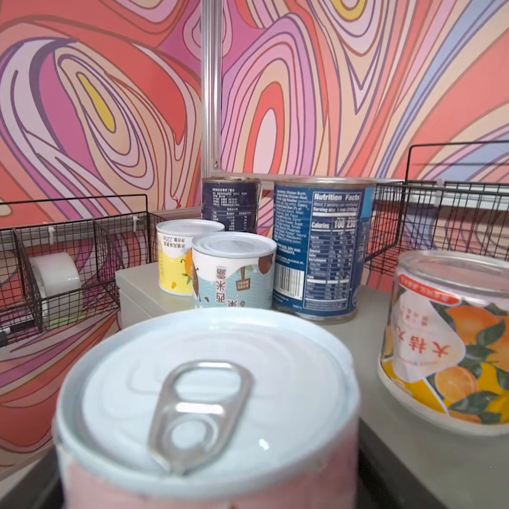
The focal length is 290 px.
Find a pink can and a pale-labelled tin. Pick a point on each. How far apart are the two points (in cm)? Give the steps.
Pink can: pixel (206, 414), depth ≈ 6.5 cm
Pale-labelled tin: pixel (175, 232), depth ≈ 28.4 cm
Offset in the image plane ≈ 6.8 cm
Depth offset = 28.4 − 6.5 = 21.9 cm
Distance = √(offset in the image plane² + depth offset²) = √(6.8² + 21.9²) = 22.9 cm
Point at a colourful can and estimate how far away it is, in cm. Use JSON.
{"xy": [472, 308], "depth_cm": 13.1}
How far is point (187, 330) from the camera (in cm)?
10.0
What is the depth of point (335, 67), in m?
0.493
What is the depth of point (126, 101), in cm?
56.3
